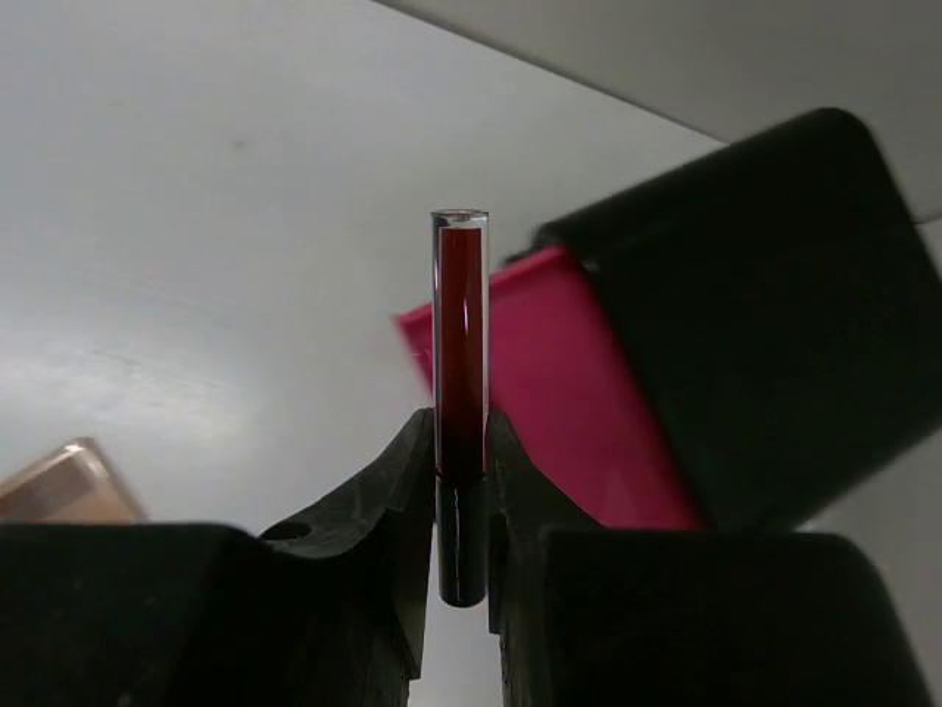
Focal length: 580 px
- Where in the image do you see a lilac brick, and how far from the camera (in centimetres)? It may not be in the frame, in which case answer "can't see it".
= can't see it
